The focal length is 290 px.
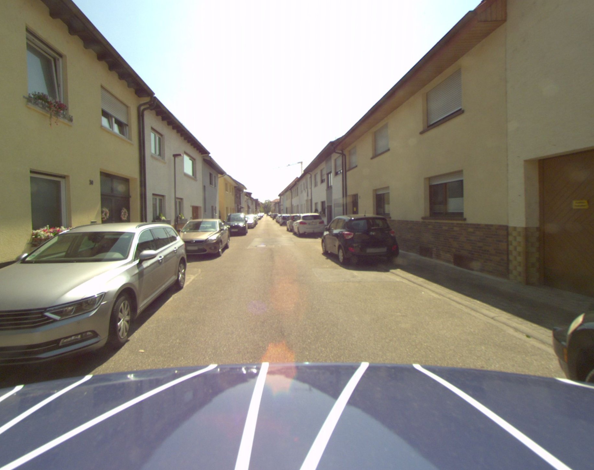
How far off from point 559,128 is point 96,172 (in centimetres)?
1024

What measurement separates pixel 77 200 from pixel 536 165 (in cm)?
996

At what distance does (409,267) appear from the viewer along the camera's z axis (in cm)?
920

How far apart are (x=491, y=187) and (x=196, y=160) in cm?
1666

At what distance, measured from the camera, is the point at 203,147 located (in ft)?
59.4

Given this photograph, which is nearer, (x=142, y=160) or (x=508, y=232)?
(x=508, y=232)

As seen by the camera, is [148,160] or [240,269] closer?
[240,269]

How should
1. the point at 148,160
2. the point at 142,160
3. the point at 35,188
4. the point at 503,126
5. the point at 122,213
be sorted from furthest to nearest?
the point at 148,160 > the point at 142,160 > the point at 122,213 > the point at 503,126 > the point at 35,188

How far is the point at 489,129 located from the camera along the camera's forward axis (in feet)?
22.9

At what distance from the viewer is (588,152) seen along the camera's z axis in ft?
16.6

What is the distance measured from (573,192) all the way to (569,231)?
0.69 m

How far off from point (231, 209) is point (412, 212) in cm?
2837

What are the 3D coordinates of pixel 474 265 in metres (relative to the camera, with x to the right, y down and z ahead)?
(4.24, 0.71, 7.79)

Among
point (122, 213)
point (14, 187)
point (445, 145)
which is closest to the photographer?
point (14, 187)

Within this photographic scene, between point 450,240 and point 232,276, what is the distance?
19.8ft

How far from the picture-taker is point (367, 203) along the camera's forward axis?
15187 millimetres

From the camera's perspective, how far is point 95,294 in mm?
3013

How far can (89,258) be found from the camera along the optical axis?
4.87m

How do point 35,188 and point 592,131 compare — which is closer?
point 592,131

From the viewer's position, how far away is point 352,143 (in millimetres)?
16554

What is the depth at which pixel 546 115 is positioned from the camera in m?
5.67

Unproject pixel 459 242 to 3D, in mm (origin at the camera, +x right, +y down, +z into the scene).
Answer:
(4159, 151, 8291)

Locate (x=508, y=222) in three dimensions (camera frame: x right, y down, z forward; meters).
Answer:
(4.35, -0.30, 6.72)
